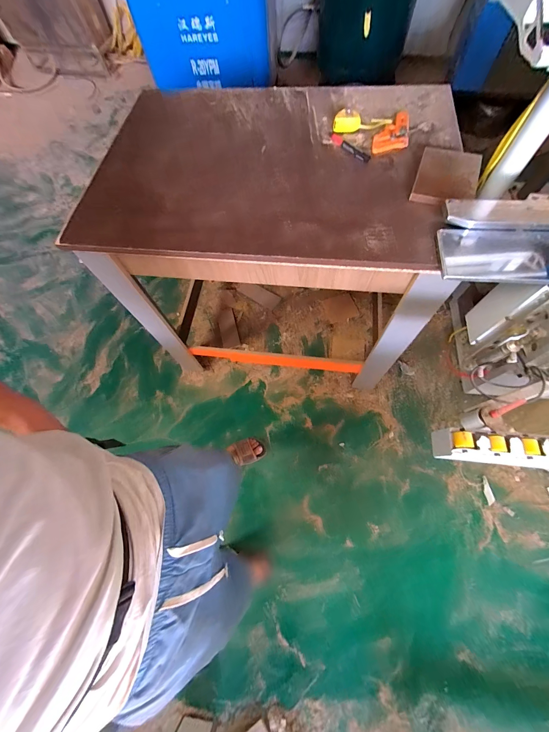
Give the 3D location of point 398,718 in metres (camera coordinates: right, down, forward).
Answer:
(0.431, 1.228, 0.972)

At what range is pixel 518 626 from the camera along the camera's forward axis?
1056mm

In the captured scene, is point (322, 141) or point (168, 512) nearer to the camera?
point (168, 512)

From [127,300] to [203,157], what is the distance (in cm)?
53.7

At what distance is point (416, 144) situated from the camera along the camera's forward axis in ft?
2.578

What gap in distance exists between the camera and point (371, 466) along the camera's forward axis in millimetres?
1297

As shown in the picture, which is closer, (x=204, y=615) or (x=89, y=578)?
(x=89, y=578)

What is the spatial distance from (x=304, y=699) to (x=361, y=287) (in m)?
1.445

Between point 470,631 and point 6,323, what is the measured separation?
2.861m

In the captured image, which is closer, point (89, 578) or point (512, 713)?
point (89, 578)

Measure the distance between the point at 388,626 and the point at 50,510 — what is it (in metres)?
1.349

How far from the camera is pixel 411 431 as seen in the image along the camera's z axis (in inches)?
52.99

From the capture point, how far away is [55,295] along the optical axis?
1.811 meters

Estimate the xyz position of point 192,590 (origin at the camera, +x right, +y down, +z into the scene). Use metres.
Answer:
(-0.138, 0.378, 0.469)

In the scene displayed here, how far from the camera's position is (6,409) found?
1.313ft

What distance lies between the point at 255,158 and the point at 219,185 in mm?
141

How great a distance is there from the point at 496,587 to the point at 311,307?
1505 millimetres

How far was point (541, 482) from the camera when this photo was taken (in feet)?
4.098

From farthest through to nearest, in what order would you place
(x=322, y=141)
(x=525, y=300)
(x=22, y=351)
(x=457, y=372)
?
(x=22, y=351)
(x=457, y=372)
(x=322, y=141)
(x=525, y=300)

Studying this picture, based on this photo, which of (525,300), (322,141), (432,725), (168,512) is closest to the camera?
(168,512)

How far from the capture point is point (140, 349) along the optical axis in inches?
64.88

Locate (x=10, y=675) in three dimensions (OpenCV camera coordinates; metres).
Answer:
(-0.185, 0.217, 0.195)

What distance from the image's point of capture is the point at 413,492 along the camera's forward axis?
1237 mm
